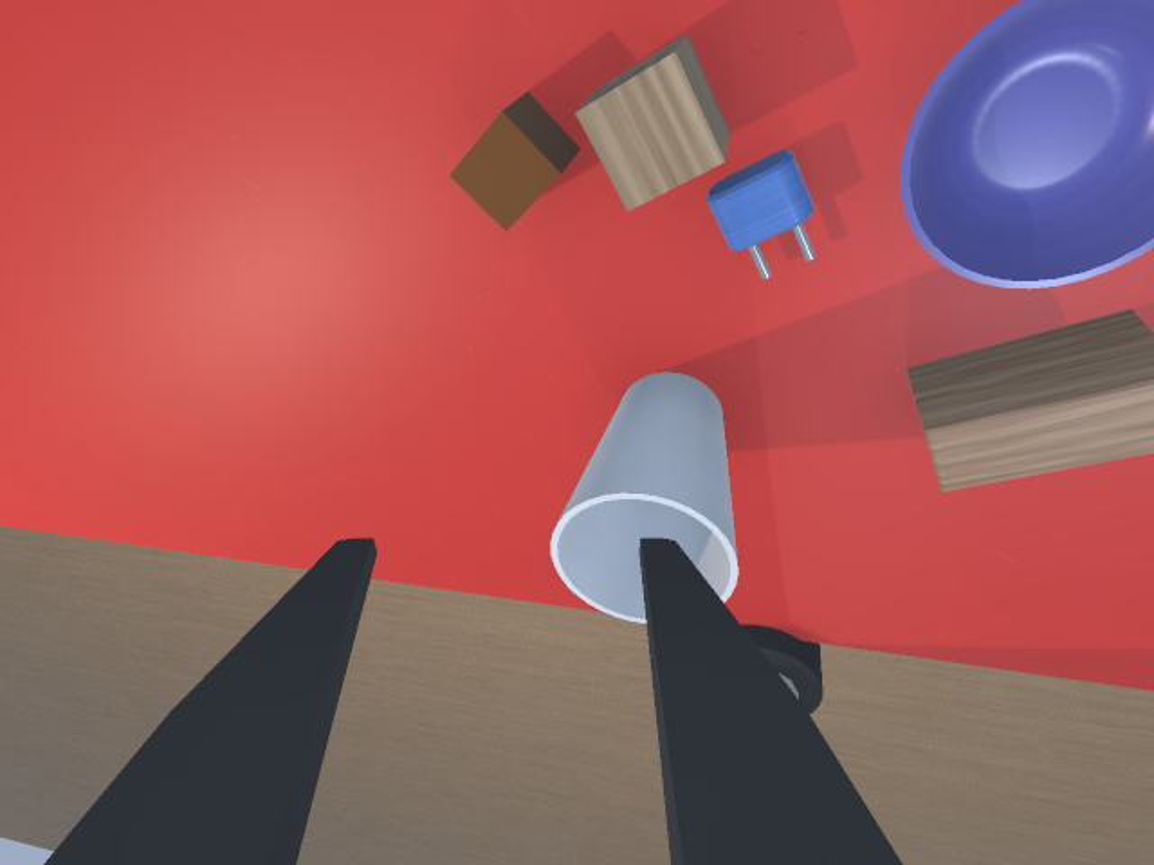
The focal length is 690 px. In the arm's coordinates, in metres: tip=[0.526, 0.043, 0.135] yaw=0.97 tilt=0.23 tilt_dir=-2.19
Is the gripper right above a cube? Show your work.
Cube: pixel (657, 125)
Where the gripper would land: (659, 175)
Gap right in the picture ≈ 0.001 m
Gap up in the picture ≈ 0.030 m
Picture right, in the arm's axes = (cos(yaw), sin(yaw)) = (cos(0.97), sin(0.97)) = (0.565, 0.825)
Picture up, in the arm's axes = (-sin(yaw), cos(yaw)) = (-0.825, 0.565)
Move = gap right · picture right + gap up · picture up = 0.001 · (0.565, 0.825) + 0.030 · (-0.825, 0.565) = (-0.024, 0.018) m
New position = tip + move = (0.526, 0.043) + (-0.024, 0.018) = (0.502, 0.061) m
Distance to move = √((-0.024)² + 0.018²) = 0.030 m
Lined up (within 0.02 m)? 0.030 ≥ 0.02, so no
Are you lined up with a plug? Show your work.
Plug: pixel (763, 206)
Where the gripper would land: (659, 175)
Gap right in the picture ≈ 0.044 m
Gap up in the picture ≈ -0.002 m
Picture right, in the arm's axes = (cos(yaw), sin(yaw)) = (cos(0.97), sin(0.97)) = (0.565, 0.825)
Picture up, in the arm's axes = (-sin(yaw), cos(yaw)) = (-0.825, 0.565)
Move = gap right · picture right + gap up · picture up = 0.044 · (0.565, 0.825) + (-0.002) · (-0.825, 0.565) = (0.027, 0.035) m
New position = tip + move = (0.526, 0.043) + (0.027, 0.035) = (0.553, 0.078) m
Distance to move = √(0.027² + 0.035²) = 0.044 m
Lined up (within 0.02 m)? 0.044 ≥ 0.02, so no
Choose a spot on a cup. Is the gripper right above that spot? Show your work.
Cup: pixel (659, 465)
Where the gripper would land: (659, 175)
Gap right in the picture ≈ 0.018 m
Gap up in the picture ≈ -0.087 m
Picture right, in the arm's axes = (cos(yaw), sin(yaw)) = (cos(0.97), sin(0.97)) = (0.565, 0.825)
Picture up, in the arm's axes = (-sin(yaw), cos(yaw)) = (-0.825, 0.565)
Move = gap right · picture right + gap up · picture up = 0.018 · (0.565, 0.825) + (-0.087) · (-0.825, 0.565) = (0.082, -0.034) m
New position = tip + move = (0.526, 0.043) + (0.082, -0.034) = (0.608, 0.009) m
Distance to move = √(0.082² + (-0.034)²) = 0.089 m
Lined up (within 0.02 m)? 0.089 ≥ 0.02, so no
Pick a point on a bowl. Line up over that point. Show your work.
Bowl: pixel (1039, 146)
Where the gripper would land: (659, 175)
Gap right in the picture ≈ 0.138 m
Gap up in the picture ≈ 0.023 m
Picture right, in the arm's axes = (cos(yaw), sin(yaw)) = (cos(0.97), sin(0.97)) = (0.565, 0.825)
Picture up, in the arm's axes = (-sin(yaw), cos(yaw)) = (-0.825, 0.565)
Move = gap right · picture right + gap up · picture up = 0.138 · (0.565, 0.825) + 0.023 · (-0.825, 0.565) = (0.059, 0.127) m
New position = tip + move = (0.526, 0.043) + (0.059, 0.127) = (0.585, 0.170) m
Distance to move = √(0.059² + 0.127²) = 0.140 m
Lined up before the move (within 0.02 m)? 0.140 ≥ 0.02, so no
